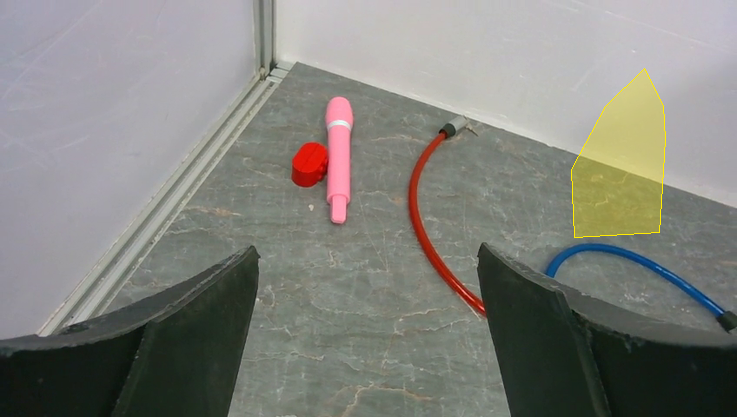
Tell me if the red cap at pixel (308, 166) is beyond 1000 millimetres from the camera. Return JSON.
{"value": false}

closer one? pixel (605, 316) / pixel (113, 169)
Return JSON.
{"value": "pixel (605, 316)"}

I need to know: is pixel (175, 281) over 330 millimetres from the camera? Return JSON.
{"value": true}

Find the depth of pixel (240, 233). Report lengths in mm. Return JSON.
{"value_mm": 470}

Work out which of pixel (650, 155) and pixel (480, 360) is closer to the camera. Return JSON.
{"value": "pixel (480, 360)"}

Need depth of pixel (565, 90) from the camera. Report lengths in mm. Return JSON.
{"value_mm": 661}

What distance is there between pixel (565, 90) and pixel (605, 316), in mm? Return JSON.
{"value_mm": 689}

